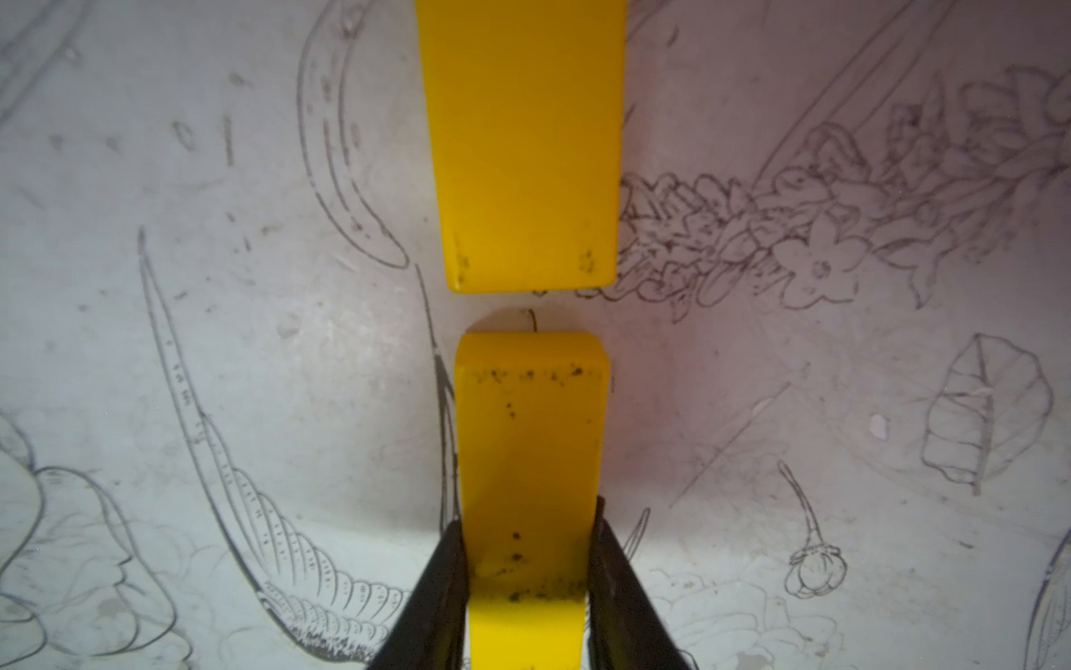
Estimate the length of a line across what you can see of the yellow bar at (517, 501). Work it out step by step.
Actual span ≈ 2.9 cm
Endpoints: (461, 501), (596, 501)
Apparent span = 596 − 461 = 135 px
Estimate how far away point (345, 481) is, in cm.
9.5
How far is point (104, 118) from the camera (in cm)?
6.7
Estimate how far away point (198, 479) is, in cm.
9.4
